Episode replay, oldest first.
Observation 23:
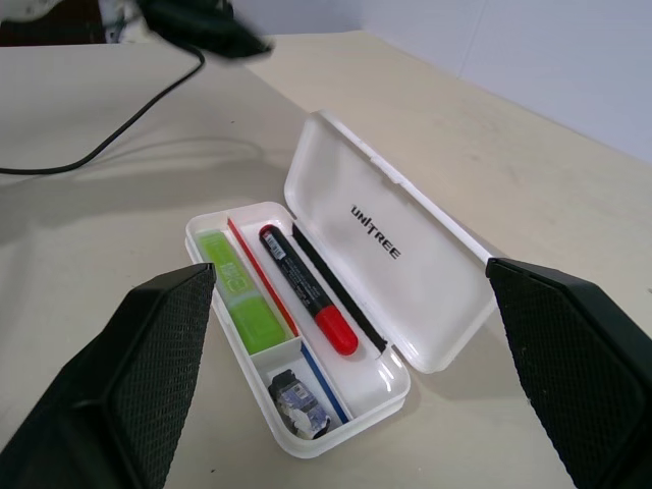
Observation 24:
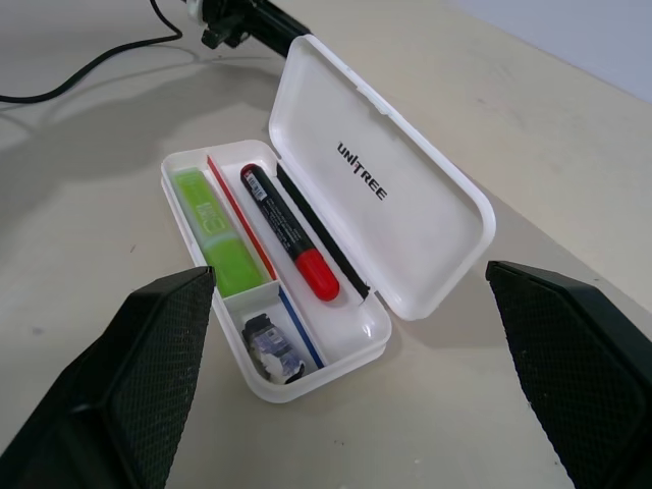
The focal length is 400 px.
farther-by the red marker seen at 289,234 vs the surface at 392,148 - 38mm
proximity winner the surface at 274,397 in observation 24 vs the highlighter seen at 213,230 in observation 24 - the surface at 274,397 in observation 24
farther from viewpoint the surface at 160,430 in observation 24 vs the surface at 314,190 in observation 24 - the surface at 314,190 in observation 24
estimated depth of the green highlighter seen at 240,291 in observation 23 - 274mm
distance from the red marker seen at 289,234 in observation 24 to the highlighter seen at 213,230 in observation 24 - 51mm
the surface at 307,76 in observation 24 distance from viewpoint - 284mm
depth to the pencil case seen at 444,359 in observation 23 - 231mm
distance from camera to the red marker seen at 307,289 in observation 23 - 282mm
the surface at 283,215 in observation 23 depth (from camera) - 352mm
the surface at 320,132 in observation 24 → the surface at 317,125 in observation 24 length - 6mm
